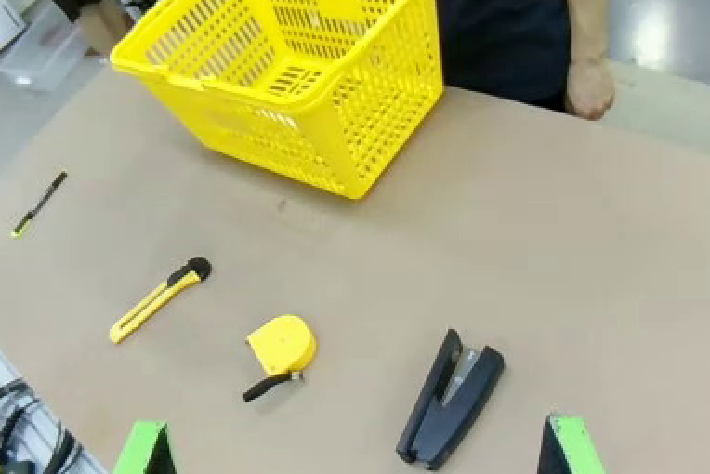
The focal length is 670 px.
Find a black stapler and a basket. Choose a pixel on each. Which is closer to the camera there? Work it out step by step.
Black stapler: at (463, 376), depth ≈ 56.7 cm
Basket: at (294, 51), depth ≈ 94.0 cm
Compare the depths: 56.7 < 94.0
Closer: black stapler
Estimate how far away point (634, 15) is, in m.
2.153
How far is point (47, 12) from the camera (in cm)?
363.0
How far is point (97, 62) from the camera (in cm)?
316.9
